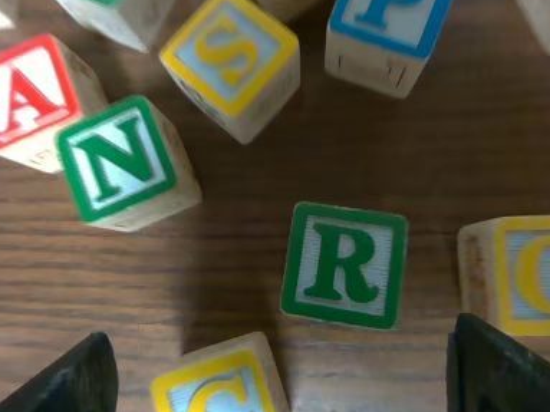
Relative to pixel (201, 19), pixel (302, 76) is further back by 2.6 centimeters.
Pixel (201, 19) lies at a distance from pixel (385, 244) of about 8.2 centimeters.
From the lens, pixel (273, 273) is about 15.3 centimeters away.
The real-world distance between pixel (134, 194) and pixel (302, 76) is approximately 7.1 centimeters.
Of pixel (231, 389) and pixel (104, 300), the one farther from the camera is pixel (104, 300).
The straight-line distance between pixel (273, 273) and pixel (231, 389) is 4.3 centimeters.
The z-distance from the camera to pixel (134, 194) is 12.8 centimeters.
